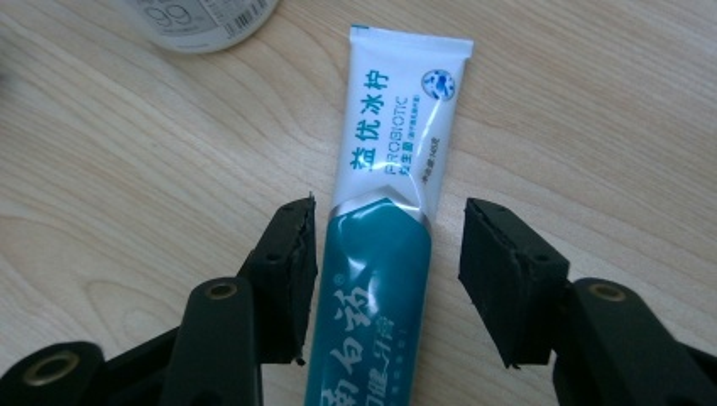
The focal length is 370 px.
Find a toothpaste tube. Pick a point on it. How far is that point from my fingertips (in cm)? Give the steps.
Where the fingertips would meet: at (386, 224), depth: about 11.2 cm
Toothpaste tube: at (406, 65), depth: about 13.1 cm
Ahead = object depth - fingertip depth = 13.1 - 11.2 = 1.9 cm
Right of the fingertips: about 0.9 cm
Down from the fingertips: about -5.6 cm
Distance = sqrt(ahead^2 + right^2 + down^2) = sqrt(1.9^2 + 0.9^2 + (-5.6)^2) = 6.0 cm
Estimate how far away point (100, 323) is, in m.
0.136
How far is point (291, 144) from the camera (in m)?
0.142
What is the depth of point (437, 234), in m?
0.134
